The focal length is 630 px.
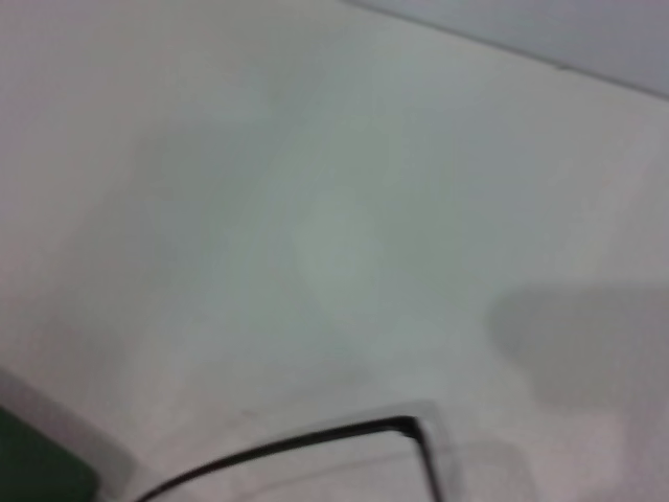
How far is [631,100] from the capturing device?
13.51 inches

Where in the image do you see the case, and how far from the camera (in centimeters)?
[31, 472], 26.9 centimeters

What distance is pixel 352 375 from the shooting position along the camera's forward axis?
0.296m

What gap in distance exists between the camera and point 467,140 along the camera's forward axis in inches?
13.64

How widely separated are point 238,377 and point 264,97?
0.569 ft

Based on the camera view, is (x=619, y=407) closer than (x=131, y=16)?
Yes

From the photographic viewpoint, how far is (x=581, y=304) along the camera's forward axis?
295mm

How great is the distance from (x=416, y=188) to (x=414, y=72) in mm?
81

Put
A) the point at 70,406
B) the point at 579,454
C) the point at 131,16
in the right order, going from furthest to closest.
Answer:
the point at 131,16
the point at 70,406
the point at 579,454

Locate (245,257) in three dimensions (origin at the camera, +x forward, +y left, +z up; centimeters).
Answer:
(33.6, 5.1, -0.3)

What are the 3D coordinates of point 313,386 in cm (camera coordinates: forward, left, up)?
(29.7, 1.3, -6.3)

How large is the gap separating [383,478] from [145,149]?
236 millimetres

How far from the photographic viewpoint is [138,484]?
0.289m

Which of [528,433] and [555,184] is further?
[555,184]

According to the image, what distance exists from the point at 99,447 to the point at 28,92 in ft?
0.825

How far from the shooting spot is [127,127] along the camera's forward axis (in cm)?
39.3

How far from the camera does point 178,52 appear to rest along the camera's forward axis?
1.361ft

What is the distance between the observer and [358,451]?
0.918 feet
